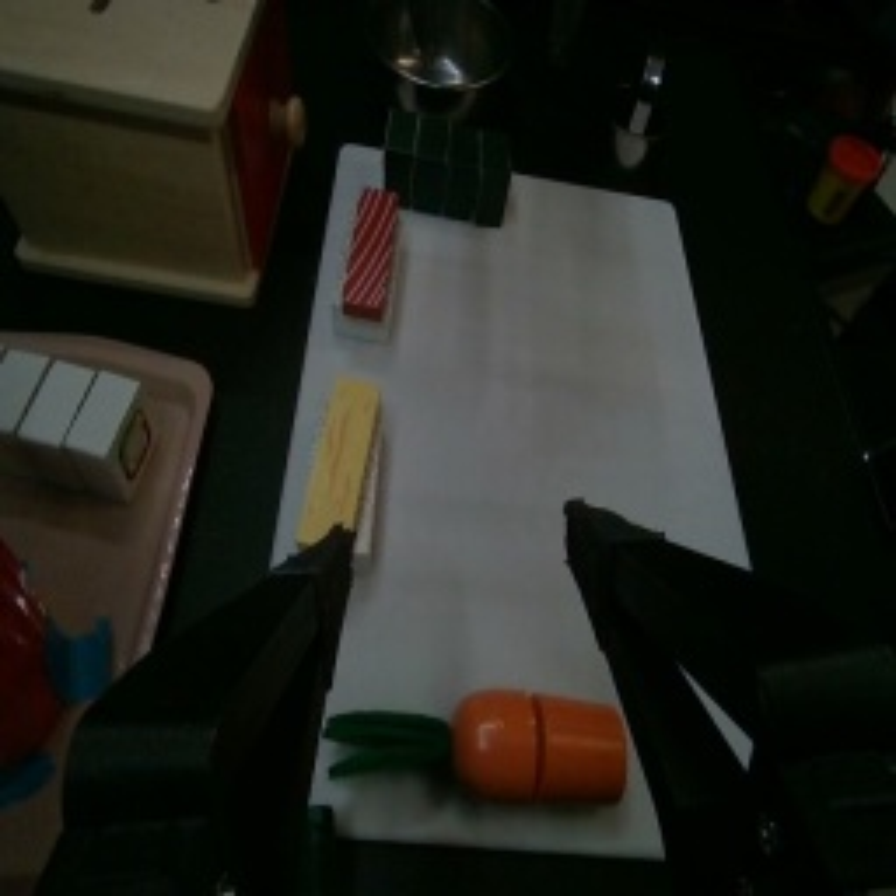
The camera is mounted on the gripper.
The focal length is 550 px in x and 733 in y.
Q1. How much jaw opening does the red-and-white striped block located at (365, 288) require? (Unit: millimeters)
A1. 24 millimetres.

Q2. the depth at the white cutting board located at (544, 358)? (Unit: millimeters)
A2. 350 millimetres.

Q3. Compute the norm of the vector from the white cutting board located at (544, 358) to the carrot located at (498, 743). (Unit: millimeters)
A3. 187 millimetres.

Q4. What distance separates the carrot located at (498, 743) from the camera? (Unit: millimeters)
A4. 229 millimetres.

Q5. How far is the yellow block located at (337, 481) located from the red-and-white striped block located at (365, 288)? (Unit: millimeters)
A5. 96 millimetres.

